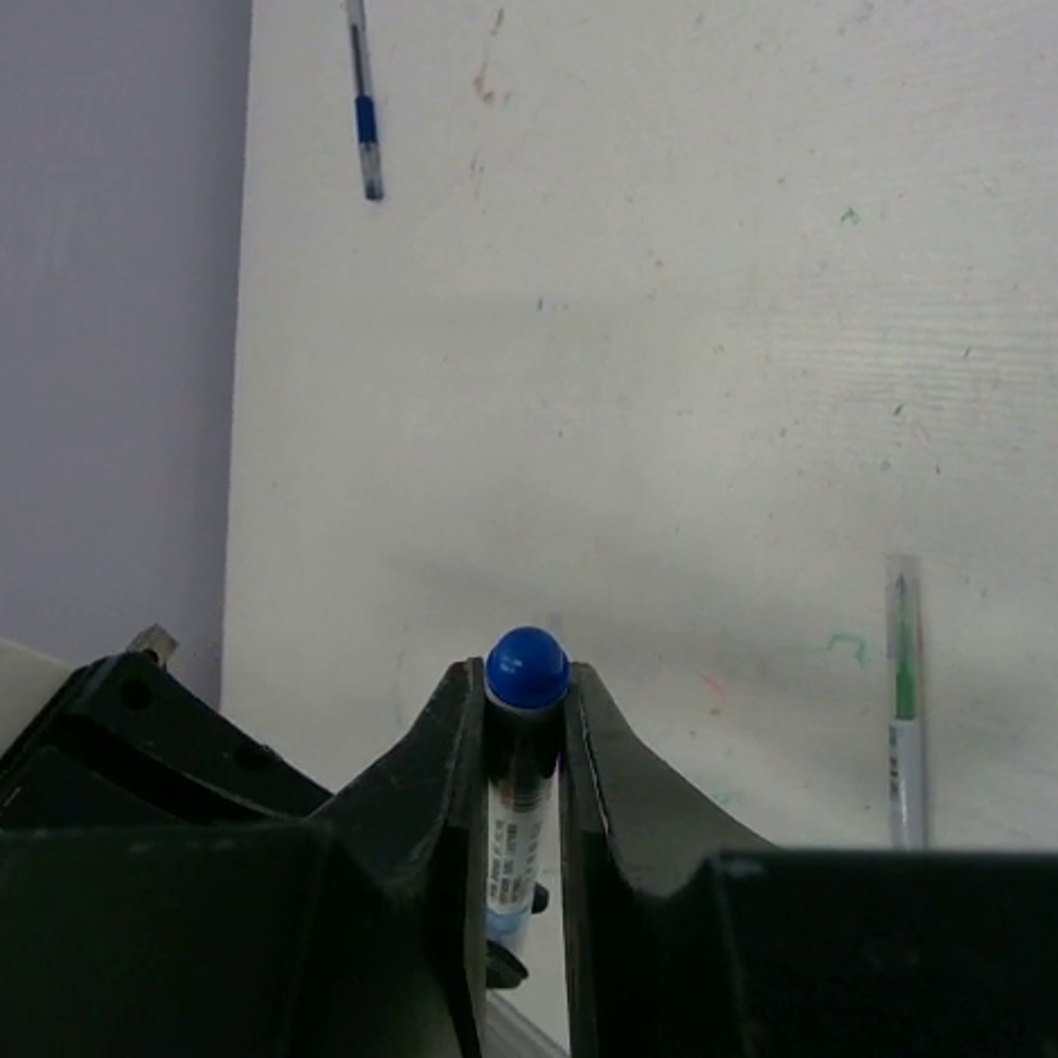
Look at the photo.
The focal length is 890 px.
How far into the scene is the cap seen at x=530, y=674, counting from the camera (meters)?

0.119m from the camera.

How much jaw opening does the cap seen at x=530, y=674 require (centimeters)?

I'd say 1.1cm.

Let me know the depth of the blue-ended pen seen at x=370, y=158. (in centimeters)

52.5cm, roughly.

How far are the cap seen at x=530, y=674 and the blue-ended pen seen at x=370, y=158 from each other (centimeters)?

Somewhere around 48.3cm.

